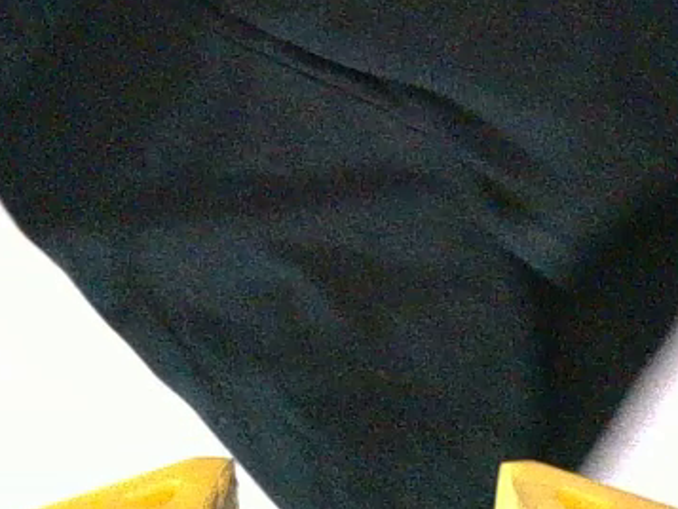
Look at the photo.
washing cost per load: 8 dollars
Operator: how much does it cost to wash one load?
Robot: it costs 8 dollars per load.
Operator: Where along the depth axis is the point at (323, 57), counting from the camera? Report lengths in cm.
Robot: 26.4
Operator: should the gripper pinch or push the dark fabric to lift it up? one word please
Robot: pinch
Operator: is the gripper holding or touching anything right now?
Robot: it doesn't look like it's holding anything, since the fingers are open and apart.
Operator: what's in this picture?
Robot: a piece of dark, wrinkled fabric lies on a bright white surface, with two yellow gripper fingertips showing at the bottom edge.
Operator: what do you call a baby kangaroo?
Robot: a baby kangaroo is called a joey.
